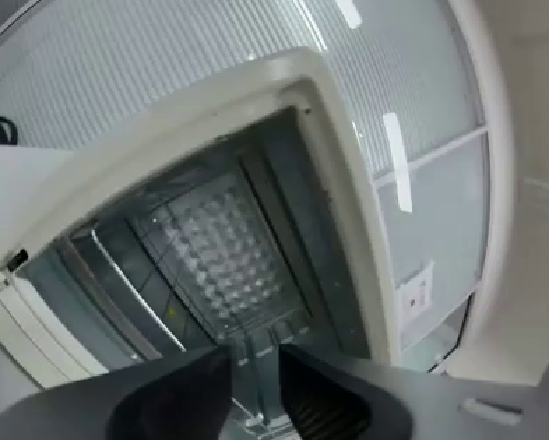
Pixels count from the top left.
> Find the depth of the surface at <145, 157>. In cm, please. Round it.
The surface at <145, 157> sits about 9 centimetres away.
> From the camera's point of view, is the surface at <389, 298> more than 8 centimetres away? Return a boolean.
True
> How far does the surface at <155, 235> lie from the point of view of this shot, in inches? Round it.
It's 12 inches away.
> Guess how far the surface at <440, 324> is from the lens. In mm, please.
Depth: 1309 millimetres.
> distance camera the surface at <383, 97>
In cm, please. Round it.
Approximately 66 centimetres.
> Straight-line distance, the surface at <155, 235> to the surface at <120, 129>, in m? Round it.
Roughly 0.27 metres in a straight line.
